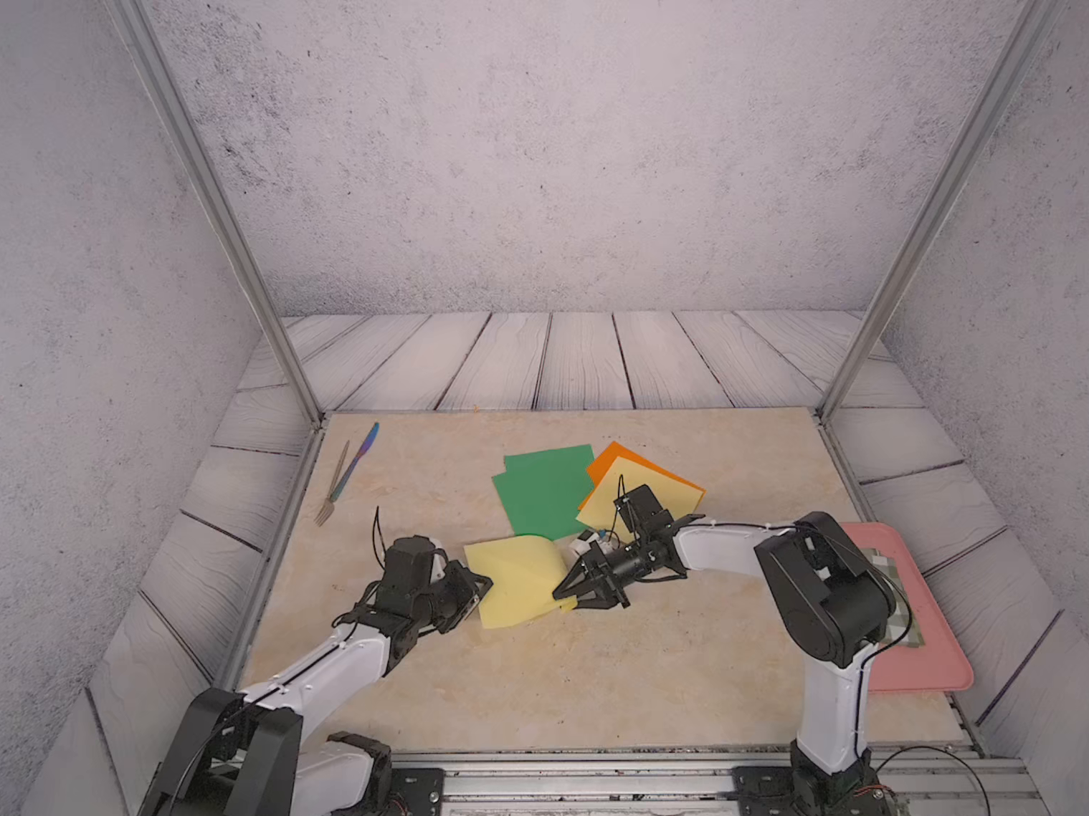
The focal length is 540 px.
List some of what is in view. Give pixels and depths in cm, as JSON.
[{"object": "orange paper sheet", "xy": [597, 470], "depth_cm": 114.2}, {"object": "blue purple pen", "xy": [373, 434], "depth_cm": 121.2}, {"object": "black cable right base", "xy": [885, 757], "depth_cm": 75.4}]
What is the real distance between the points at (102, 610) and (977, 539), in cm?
124.6
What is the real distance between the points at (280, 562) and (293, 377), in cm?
40.1
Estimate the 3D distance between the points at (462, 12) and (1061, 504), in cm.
102.7
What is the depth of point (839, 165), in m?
0.874
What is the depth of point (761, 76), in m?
0.781
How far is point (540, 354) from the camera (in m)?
1.160
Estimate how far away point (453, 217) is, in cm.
93.9
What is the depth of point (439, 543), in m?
1.019
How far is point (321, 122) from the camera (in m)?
0.824
